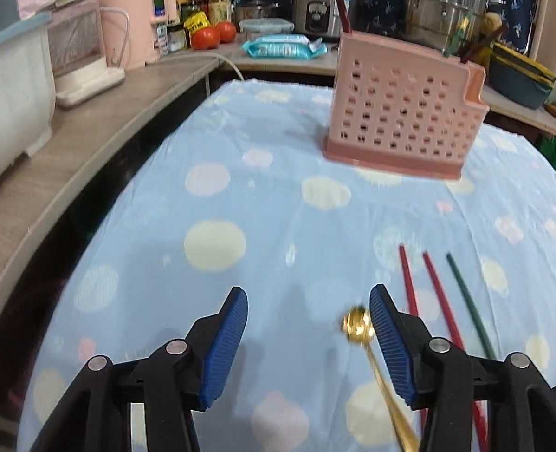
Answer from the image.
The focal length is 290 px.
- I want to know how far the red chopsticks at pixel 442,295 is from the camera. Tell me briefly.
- Estimated at 19.7 cm.
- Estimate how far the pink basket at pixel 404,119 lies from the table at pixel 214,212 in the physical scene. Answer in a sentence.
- I'd say 21.6 cm.
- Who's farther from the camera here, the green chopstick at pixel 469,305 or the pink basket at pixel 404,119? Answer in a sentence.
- My answer is the pink basket.
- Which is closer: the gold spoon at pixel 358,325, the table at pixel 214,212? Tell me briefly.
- the gold spoon
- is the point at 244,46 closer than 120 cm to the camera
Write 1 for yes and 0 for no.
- 1
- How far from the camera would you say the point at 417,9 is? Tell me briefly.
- Estimated at 56.4 cm.
